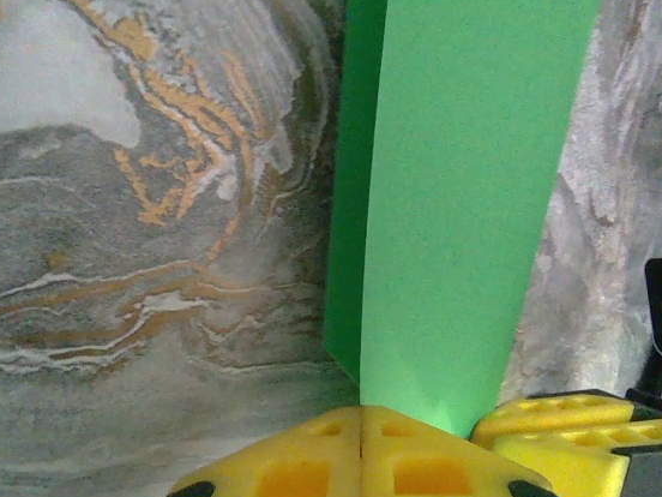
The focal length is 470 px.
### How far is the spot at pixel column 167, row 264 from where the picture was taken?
~79mm.

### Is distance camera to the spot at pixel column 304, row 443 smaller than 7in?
Yes.

